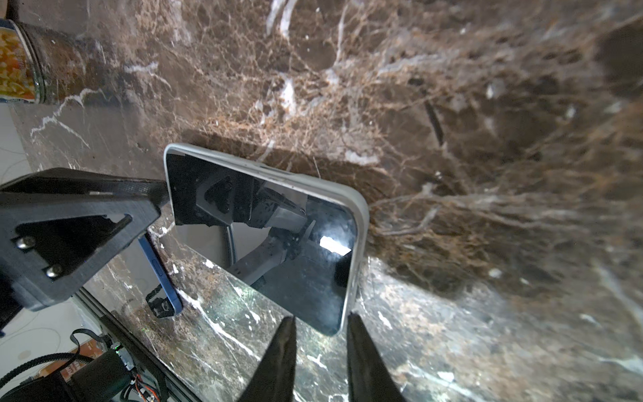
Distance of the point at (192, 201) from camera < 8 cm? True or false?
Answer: False
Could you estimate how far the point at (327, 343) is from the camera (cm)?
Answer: The point at (327, 343) sits about 14.4 cm away.
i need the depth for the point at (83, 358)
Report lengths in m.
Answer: The point at (83, 358) sits about 0.380 m away.
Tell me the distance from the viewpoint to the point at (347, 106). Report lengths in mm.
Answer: The camera is 99 mm from the point at (347, 106).
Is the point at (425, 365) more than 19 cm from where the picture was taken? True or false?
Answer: False
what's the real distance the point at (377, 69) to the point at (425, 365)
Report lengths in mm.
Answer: Roughly 133 mm.
